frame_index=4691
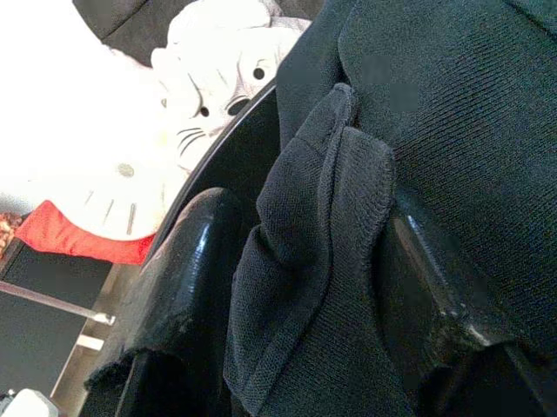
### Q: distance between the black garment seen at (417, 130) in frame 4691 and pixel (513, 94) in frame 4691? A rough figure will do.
About 1in apart.

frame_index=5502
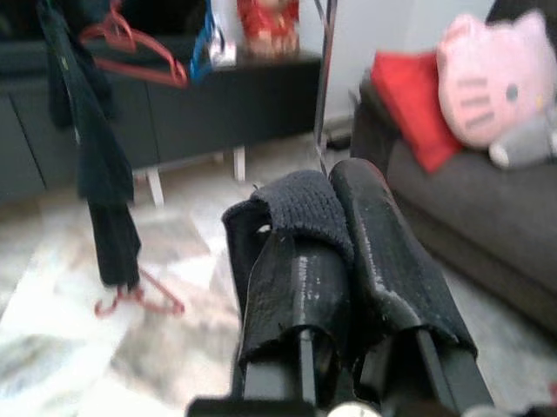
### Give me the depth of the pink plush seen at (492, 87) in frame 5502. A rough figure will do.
About 35in from the camera.

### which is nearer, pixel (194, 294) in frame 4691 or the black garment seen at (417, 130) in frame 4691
Pixel (194, 294) in frame 4691 is nearer.

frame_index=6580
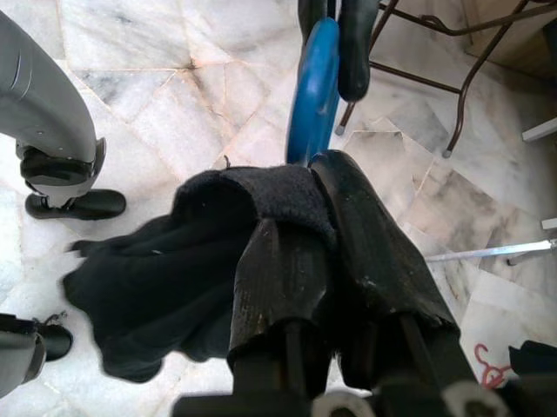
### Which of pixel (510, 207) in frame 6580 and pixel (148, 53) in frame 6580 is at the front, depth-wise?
That's pixel (148, 53) in frame 6580.

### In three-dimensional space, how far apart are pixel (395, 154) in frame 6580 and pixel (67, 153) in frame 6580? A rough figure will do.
Looks like 38in.

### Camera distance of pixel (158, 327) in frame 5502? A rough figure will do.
38in, roughly.

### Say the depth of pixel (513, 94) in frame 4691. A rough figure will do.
4in or so.

